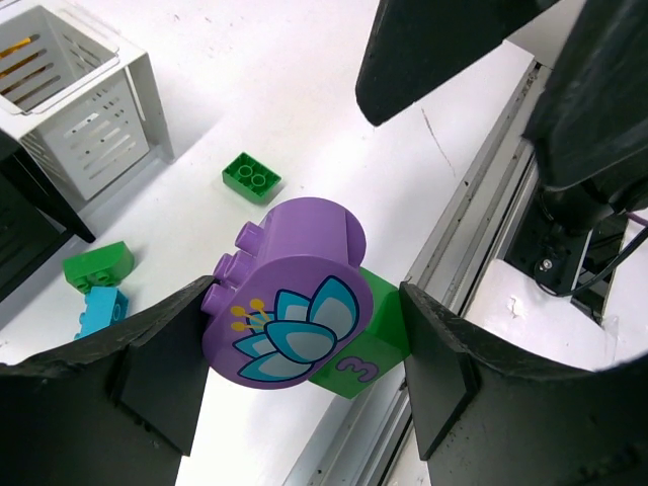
Prompt: If a robot mixed up left and right and fetched what it thought was the right one of the green lego at <104, 265> and the purple lego at <291, 301> in this image, which would it bring, the purple lego at <291, 301> or the green lego at <104, 265>?
[A] the purple lego
[B] the green lego
Response: [B]

Prompt: A laser rangefinder at the camera fires one pulse that strikes both the green lego at <104, 265> and the purple lego at <291, 301>. Does the reflection off the green lego at <104, 265> come back earlier?
[A] no
[B] yes
Response: [A]

Prompt: Is the purple lego at <291, 301>'s center x pixel coordinate greater than the green lego at <104, 265>'s?
[A] no
[B] yes
Response: [B]

Prompt: If the lens is focused on the green lego at <104, 265>, should I tell the photographer to turn the focus farther or nearer to sharpen the purple lego at <291, 301>?
[A] nearer
[B] farther
Response: [A]

